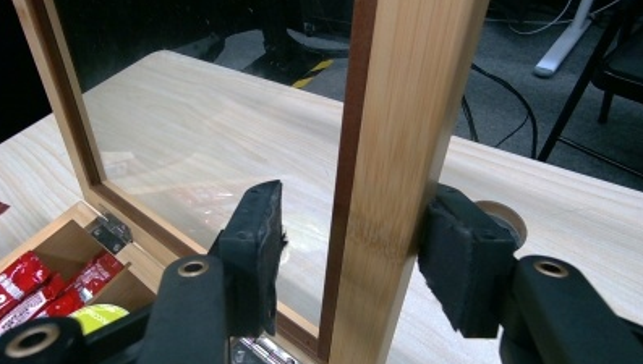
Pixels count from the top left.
the spot at column 259, row 279 depth:
7.1 cm.
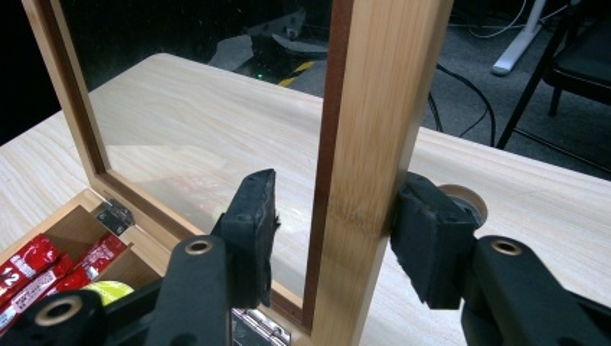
the spot at column 196, row 255 depth:
6.5 cm.
